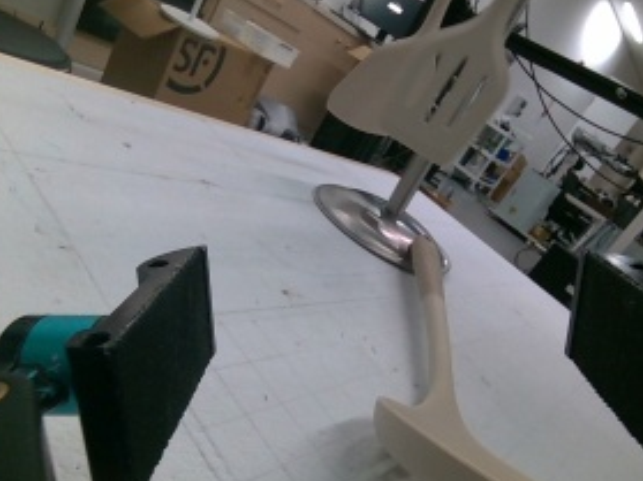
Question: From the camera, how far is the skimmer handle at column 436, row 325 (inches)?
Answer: 12.6 inches.

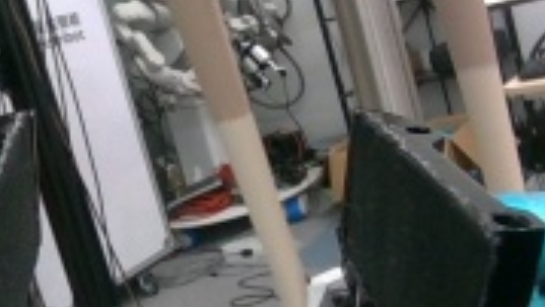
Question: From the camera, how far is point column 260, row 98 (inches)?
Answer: 139.9 inches.

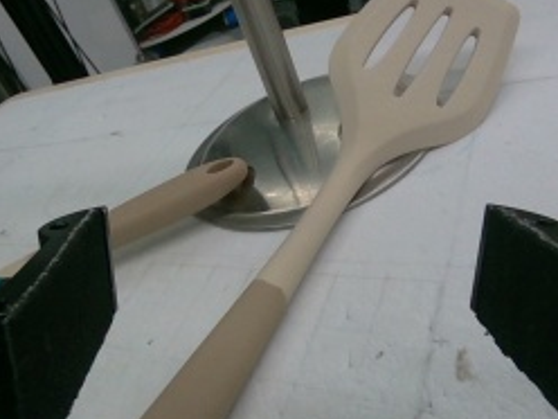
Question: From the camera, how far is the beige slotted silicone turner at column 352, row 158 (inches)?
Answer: 8.7 inches.

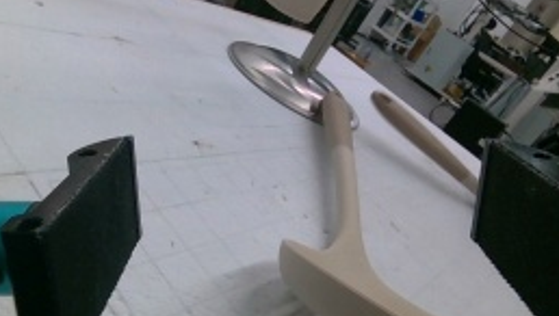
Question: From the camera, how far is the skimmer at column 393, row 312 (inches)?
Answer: 5.7 inches.

